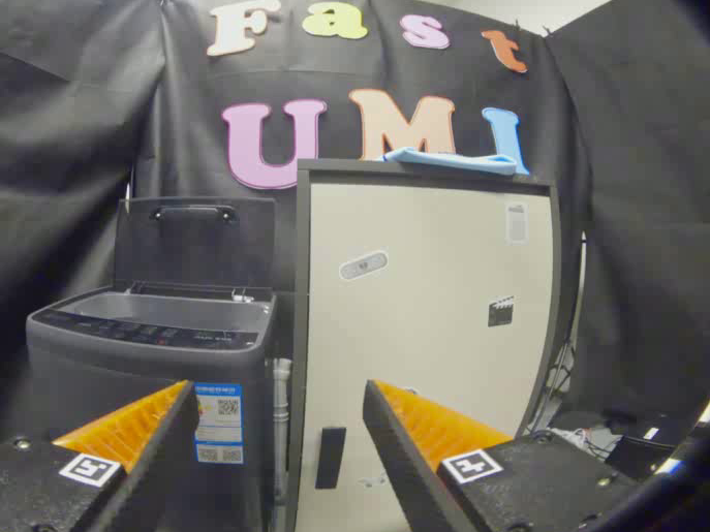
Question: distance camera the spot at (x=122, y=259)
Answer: About 0.594 m.

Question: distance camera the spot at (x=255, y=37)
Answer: About 0.825 m.

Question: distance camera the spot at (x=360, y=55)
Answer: About 0.885 m.

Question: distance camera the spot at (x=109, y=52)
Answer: About 0.558 m.

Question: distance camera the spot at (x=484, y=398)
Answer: About 0.431 m.

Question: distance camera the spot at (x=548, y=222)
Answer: About 0.425 m.

